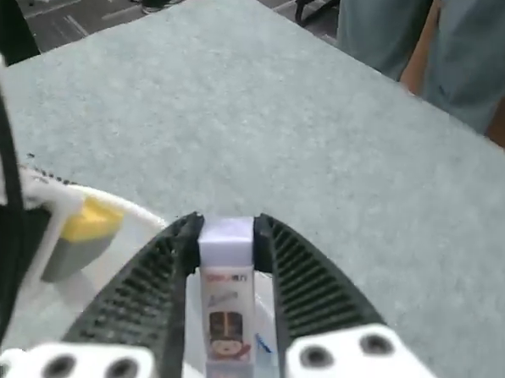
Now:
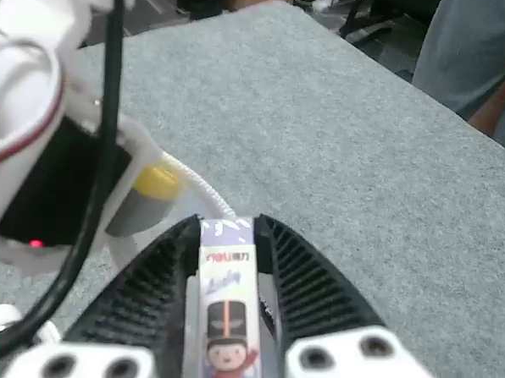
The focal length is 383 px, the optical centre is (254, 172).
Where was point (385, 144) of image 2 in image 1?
[339, 125]
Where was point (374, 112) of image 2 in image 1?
[326, 94]
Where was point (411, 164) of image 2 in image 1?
[364, 142]
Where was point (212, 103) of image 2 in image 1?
[167, 103]
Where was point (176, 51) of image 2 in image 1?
[125, 52]
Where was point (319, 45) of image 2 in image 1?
[268, 30]
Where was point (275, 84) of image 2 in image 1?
[228, 76]
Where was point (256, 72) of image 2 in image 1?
[208, 65]
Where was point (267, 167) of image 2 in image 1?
[227, 163]
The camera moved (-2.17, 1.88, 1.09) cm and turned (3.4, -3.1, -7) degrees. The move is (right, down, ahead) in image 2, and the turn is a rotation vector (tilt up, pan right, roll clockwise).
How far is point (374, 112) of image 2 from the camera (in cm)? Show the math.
In image 1: (326, 94)
Lens distortion: small
With the camera's turn undone = (326, 94) rotated by (-3.4, 3.1, 7) degrees = (355, 127)
Shift in x = 355 - 374 = -19 px
Pixels from centre = 355 - 254 = 101 px
Depth = (focal length * move right - pixels from centre * move ahead) / shift = (383 * (-2.17) - 101 * 1.09) / (-19) = (-831.11 - 110.09) / (-19) = -941.2 / (-19) = 49.5 cm
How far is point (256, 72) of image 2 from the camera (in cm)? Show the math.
In image 1: (208, 65)
Lens distortion: small
With the camera's turn undone = (208, 65) rotated by (-3.4, 3.1, 7) degrees = (241, 86)
Shift in x = 241 - 256 = -15 px
Pixels from centre = 241 - 254 = -13 px
Depth = (focal length * move right - pixels from centre * move ahead) / shift = (383 * (-2.17) - (-13) * 1.09) / (-15) = (-831.11 - (-14.17)) / (-15) = -816.94 / (-15) = 54.5 cm
